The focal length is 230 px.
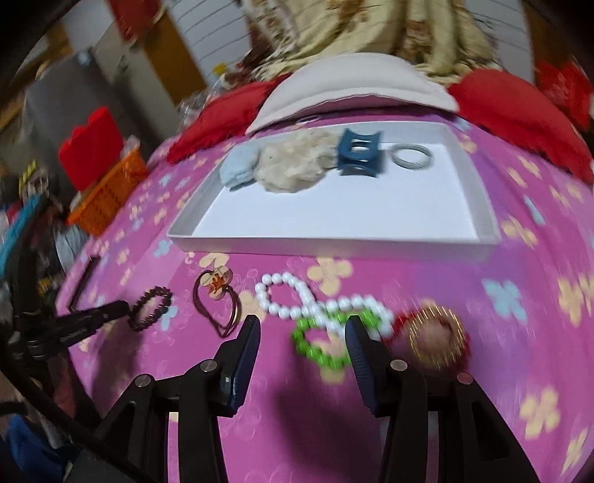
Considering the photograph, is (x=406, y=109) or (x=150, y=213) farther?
(x=150, y=213)

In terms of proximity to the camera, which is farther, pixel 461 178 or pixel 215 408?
pixel 461 178

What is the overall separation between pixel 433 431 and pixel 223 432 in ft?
0.478

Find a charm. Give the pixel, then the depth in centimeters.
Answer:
[218, 296], 20.4 centimeters

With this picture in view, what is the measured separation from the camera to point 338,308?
0.515 ft

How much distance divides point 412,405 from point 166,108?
6.046 ft

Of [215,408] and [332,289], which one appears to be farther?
[332,289]

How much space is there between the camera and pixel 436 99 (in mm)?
262

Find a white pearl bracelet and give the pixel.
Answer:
[293, 296]

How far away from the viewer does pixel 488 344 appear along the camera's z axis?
109mm

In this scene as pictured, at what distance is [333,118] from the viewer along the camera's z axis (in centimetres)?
38.1

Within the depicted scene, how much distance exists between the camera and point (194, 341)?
7.36 inches

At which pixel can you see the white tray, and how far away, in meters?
(333, 240), 0.170 meters

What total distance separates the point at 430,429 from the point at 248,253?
8.57 inches

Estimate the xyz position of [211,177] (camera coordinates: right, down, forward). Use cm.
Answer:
(-13.4, -13.1, 31.2)

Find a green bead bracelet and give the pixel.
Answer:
[317,352]

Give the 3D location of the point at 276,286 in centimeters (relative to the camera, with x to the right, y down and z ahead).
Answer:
(-1.9, 1.9, 19.4)

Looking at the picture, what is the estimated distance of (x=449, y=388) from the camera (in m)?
0.061

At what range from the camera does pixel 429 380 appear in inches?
2.63

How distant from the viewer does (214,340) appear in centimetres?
18.1

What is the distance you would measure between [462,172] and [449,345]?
18.6 cm
